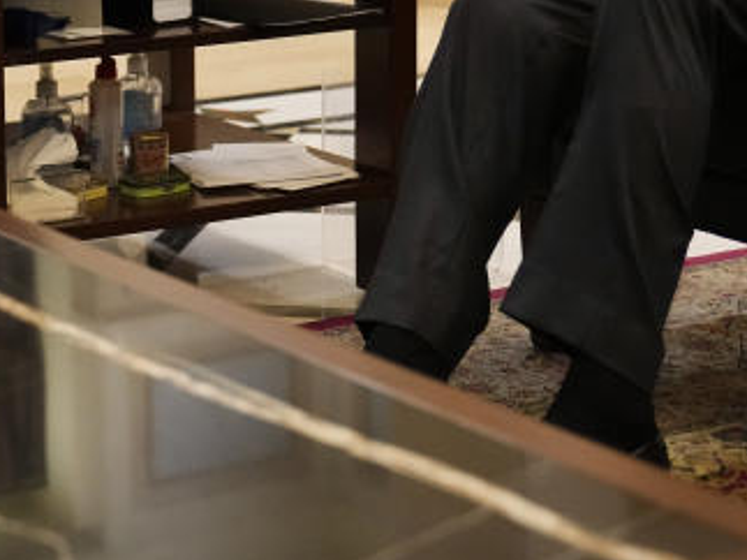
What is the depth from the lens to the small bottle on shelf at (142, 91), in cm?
338.5
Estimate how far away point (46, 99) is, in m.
3.432
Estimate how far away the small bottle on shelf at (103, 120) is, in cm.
336.1
